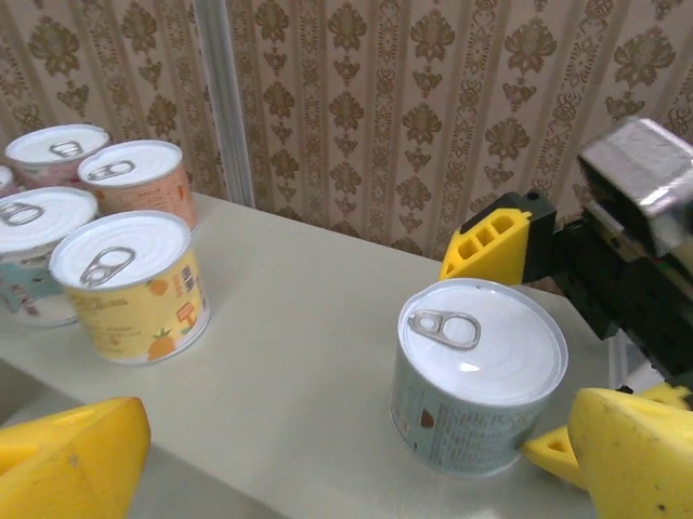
**Question:** To get the pink can located at (47, 156) to the teal can located at (482, 361), which way does it have to go in the frame: down or up?
**Answer:** Down

**Question:** Which horizontal direction in the frame leads the teal can located at (482, 361) to the pink can located at (47, 156)?
**Answer:** Left

**Question:** Toward the pink can located at (47, 156): does the teal can located at (482, 361) go closer to the camera or farther from the camera?
**Answer:** Farther

